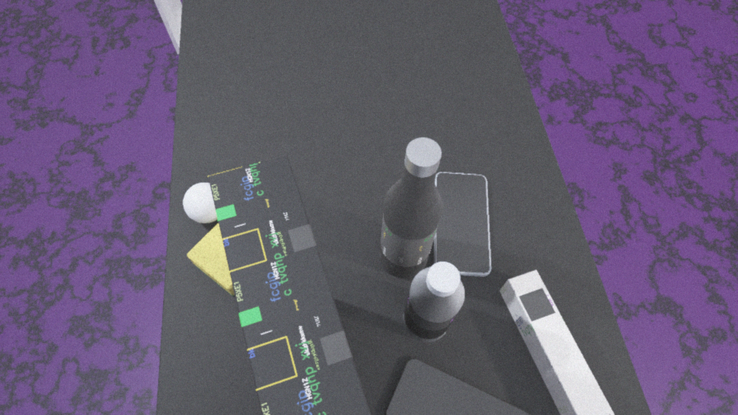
The scene depth at the bottle at (x=433, y=301) is 0.476 m.
The scene depth at the spot at pixel (x=480, y=272) is 0.608 m.
The scene depth at the ball at (x=200, y=203) is 0.603 m.
The scene depth at the phone at (x=464, y=223) is 0.640 m.
The scene depth at the spot at pixel (x=404, y=260) is 0.561 m.
The scene depth at the spot at pixel (x=175, y=199) is 0.660 m.
Of the spot at pixel (x=270, y=234) and the spot at pixel (x=568, y=60), the camera is closer to the spot at pixel (x=270, y=234).
